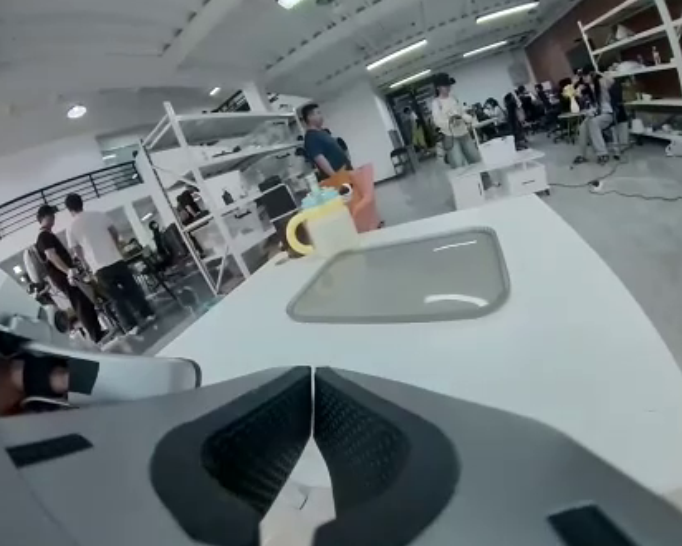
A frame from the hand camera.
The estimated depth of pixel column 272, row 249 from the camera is 2.35 m.
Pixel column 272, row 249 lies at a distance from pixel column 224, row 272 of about 0.53 m.
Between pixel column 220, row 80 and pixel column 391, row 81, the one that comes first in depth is pixel column 220, row 80.
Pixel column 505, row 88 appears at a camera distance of 4.17 m.
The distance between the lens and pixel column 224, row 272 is 2.30 m.
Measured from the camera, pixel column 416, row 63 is 4.35 m away.
